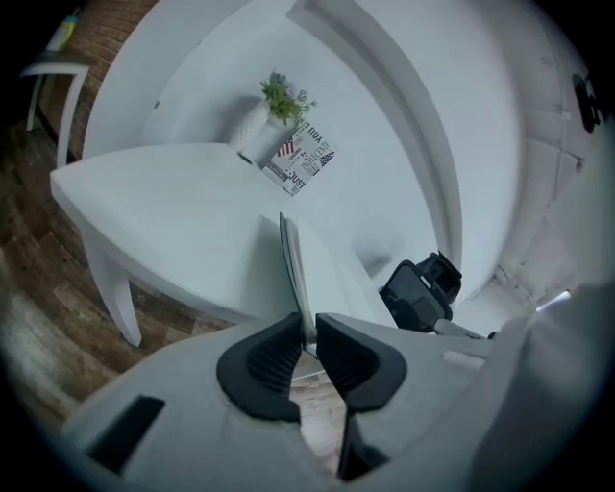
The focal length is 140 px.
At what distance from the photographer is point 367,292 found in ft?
1.498

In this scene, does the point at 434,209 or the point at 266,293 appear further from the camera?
the point at 434,209

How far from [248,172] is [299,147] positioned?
0.232 meters

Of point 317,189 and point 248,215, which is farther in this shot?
point 317,189

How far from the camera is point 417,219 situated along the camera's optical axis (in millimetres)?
840

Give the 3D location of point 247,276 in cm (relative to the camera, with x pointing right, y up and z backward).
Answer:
(-6.3, -3.4, -14.4)

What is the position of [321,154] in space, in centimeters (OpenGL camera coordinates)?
(5.3, 35.2, -51.4)

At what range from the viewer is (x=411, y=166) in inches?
24.79

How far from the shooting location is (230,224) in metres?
0.178

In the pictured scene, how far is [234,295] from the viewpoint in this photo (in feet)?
0.386

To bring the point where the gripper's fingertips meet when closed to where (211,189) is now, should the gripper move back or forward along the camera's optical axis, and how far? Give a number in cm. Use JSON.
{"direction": "forward", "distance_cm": 8.3}

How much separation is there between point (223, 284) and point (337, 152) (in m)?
0.651

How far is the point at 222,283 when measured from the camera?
0.378ft

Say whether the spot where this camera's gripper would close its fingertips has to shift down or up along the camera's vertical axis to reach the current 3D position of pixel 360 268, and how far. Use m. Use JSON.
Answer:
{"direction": "down", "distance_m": 0.061}

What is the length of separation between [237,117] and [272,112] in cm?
16.6

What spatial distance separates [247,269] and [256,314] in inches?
2.00

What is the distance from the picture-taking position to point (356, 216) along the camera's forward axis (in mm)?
757

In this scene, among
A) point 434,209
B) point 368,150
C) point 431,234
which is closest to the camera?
point 368,150

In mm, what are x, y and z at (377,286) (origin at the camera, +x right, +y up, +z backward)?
(620, -384, -1200)

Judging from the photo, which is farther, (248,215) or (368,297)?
(368,297)

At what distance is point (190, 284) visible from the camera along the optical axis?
92mm

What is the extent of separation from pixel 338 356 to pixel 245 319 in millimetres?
84

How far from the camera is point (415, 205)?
2.534 feet

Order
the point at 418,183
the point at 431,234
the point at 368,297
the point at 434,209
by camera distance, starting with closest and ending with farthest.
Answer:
the point at 368,297, the point at 418,183, the point at 434,209, the point at 431,234

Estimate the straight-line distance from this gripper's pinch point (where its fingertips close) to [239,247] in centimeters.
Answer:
11.6

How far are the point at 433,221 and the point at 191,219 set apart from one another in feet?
4.278

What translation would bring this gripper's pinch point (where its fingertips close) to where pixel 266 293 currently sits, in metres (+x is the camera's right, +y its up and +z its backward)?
(-0.052, 0.000, -0.038)
